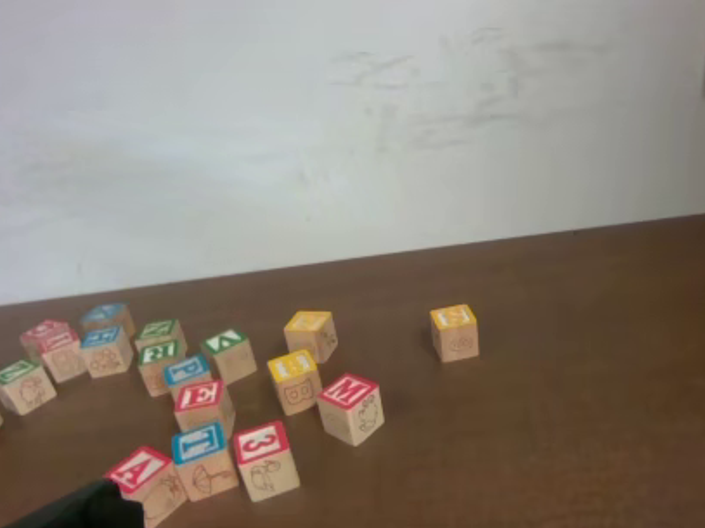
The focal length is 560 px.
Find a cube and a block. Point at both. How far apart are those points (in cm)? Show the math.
Cube: at (205, 464), depth ≈ 32.8 cm
Block: at (262, 450), depth ≈ 32.7 cm
Gap in the image plane ≈ 3.5 cm
Depth gap = 32.8 - 32.7 = 0.1 cm
Distance = √(gap in the image plane² + depth gap²) = √(3.5² + 0.1²) = 3.5 cm
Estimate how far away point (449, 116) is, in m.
0.562
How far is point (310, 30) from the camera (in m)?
0.518
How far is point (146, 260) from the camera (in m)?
0.623
